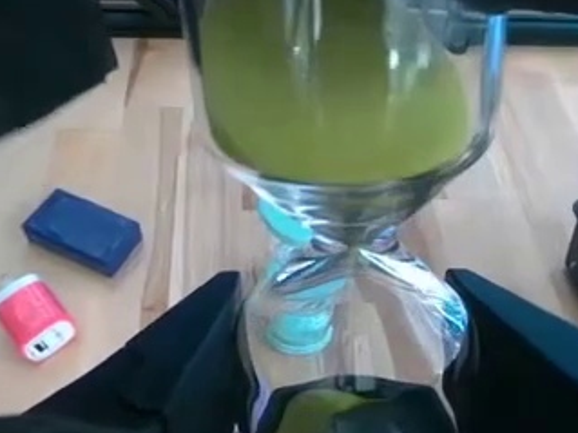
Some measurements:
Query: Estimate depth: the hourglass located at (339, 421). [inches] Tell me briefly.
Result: Looking through the camera, the hourglass located at (339, 421) is about 3.2 inches away.
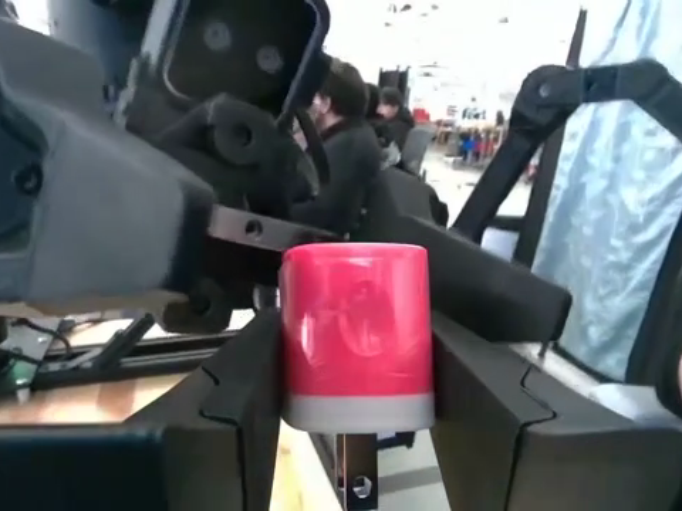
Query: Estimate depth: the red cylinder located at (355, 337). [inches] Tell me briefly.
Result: Looking through the camera, the red cylinder located at (355, 337) is about 3.3 inches away.
